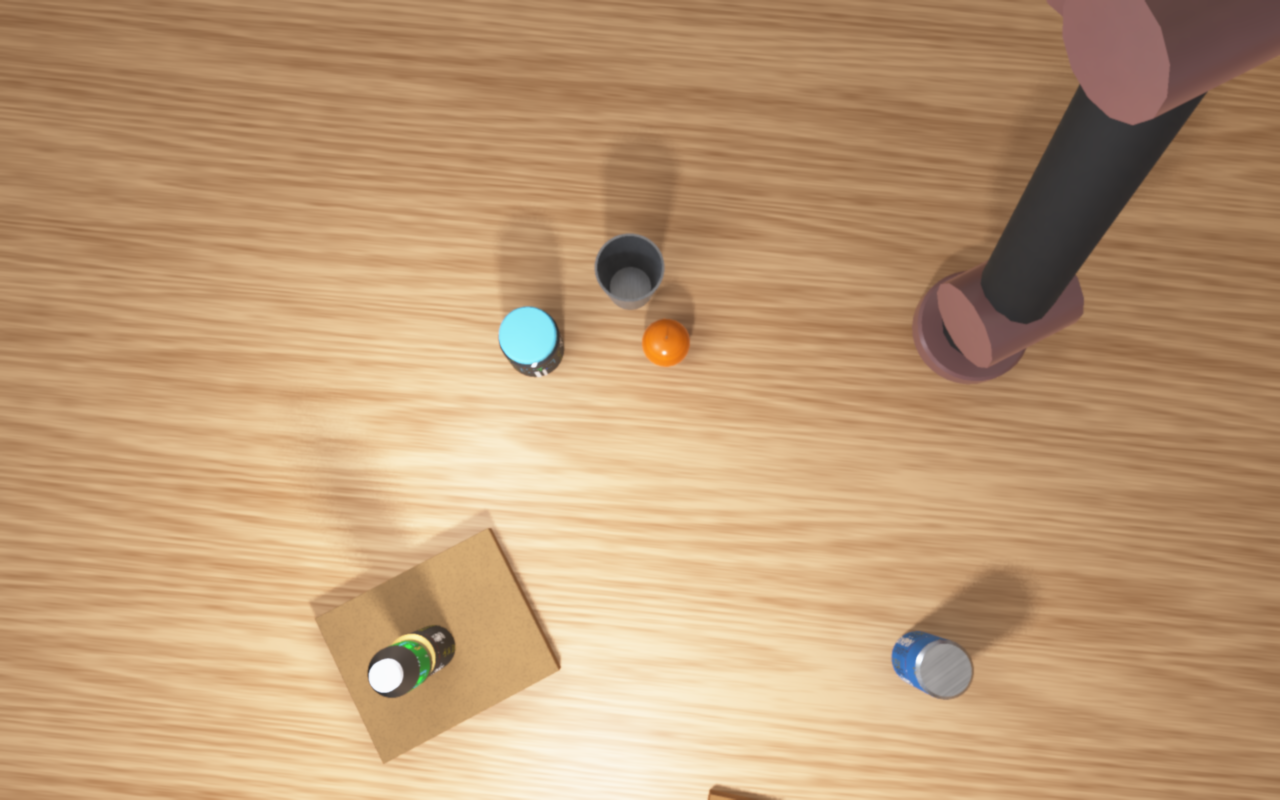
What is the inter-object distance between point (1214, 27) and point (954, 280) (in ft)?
1.686

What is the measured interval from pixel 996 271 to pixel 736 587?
0.495 metres

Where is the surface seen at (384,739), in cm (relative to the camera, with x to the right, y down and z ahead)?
(-30.6, 40.6, 124.1)

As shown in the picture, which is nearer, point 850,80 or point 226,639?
point 226,639

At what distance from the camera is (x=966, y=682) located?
1161 mm

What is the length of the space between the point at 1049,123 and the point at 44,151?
1334 mm

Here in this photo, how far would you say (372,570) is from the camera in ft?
4.265

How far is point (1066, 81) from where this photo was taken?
4.541ft

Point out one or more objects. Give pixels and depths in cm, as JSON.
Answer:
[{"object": "can", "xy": [933, 664], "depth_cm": 116.4}, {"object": "cup", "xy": [629, 270], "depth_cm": 134.7}]

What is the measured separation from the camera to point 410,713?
1245mm

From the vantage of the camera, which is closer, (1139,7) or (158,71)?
(1139,7)

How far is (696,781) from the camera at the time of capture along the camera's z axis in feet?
4.149

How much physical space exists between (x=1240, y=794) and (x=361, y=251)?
4.228 ft

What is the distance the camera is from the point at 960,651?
116.5cm

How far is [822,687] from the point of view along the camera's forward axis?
1279mm

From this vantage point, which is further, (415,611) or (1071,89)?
(1071,89)

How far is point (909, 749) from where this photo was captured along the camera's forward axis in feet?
4.163

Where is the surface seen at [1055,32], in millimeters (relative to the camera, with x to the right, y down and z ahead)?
(559, -494, 1394)
